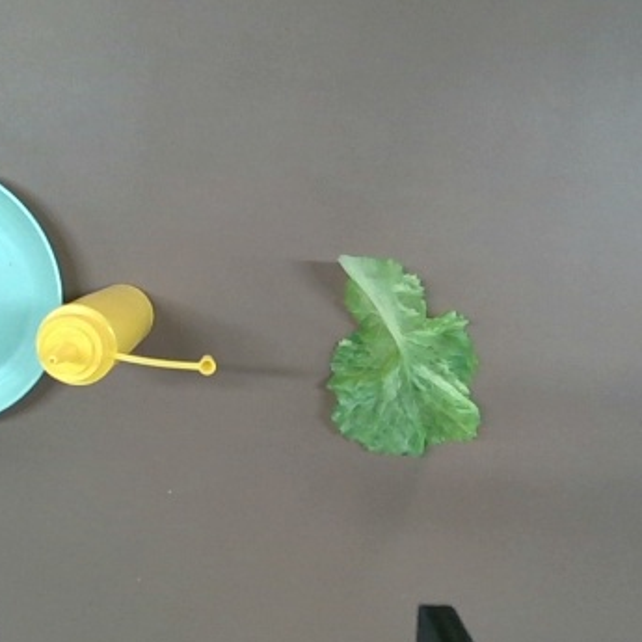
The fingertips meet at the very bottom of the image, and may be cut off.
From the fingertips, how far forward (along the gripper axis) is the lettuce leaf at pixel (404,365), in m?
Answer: 0.375 metres
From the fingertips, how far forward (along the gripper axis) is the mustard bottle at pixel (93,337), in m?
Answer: 0.254 metres
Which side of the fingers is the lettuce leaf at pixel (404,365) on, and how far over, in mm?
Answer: Right: 122 millimetres
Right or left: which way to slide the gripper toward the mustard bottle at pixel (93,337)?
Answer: Left
